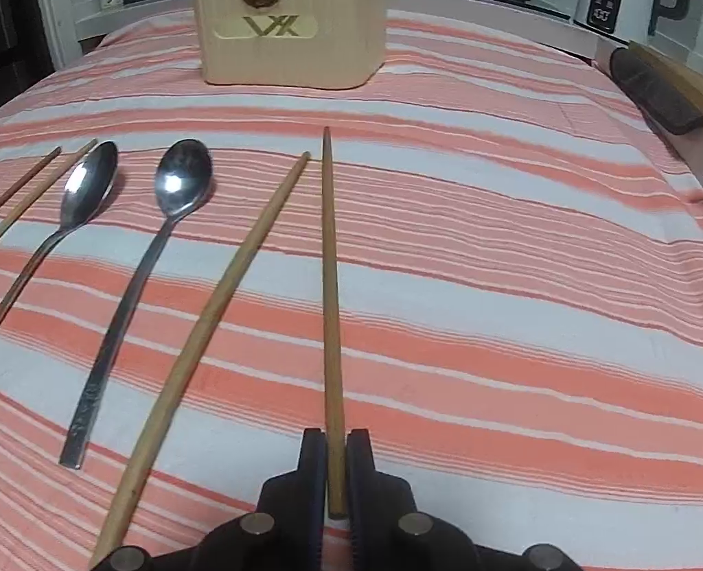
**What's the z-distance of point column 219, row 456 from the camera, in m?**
About 0.121 meters

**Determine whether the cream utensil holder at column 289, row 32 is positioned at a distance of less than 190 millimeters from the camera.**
Nope

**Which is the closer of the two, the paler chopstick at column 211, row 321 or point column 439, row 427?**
Point column 439, row 427

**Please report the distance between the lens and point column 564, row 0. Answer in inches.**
About 34.3 inches

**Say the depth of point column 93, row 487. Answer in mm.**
About 107 millimeters

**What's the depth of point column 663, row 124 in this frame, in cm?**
About 30.7 centimeters

